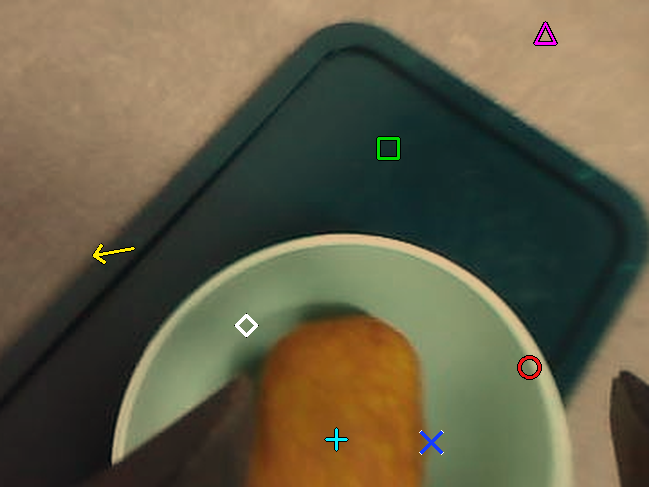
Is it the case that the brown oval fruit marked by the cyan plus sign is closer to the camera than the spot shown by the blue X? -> Yes
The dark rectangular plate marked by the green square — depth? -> Approx. 322 mm
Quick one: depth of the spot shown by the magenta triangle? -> Approx. 348 mm
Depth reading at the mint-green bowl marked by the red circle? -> Approx. 238 mm
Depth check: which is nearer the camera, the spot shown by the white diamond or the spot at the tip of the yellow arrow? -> The spot shown by the white diamond
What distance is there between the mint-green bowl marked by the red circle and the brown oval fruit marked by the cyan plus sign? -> Approx. 60 mm
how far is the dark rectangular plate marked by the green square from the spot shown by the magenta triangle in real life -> Approx. 94 mm
